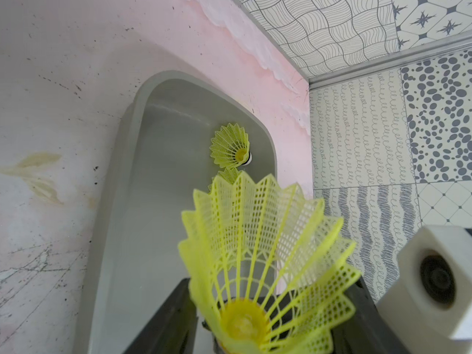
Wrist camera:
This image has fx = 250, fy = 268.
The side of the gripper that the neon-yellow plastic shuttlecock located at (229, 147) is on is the left.
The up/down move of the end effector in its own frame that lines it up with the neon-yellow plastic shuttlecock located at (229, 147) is 79 mm down.
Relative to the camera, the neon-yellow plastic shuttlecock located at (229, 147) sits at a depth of 382 mm.
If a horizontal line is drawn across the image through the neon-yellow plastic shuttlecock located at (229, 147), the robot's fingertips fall below it.
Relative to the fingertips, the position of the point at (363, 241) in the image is higher.
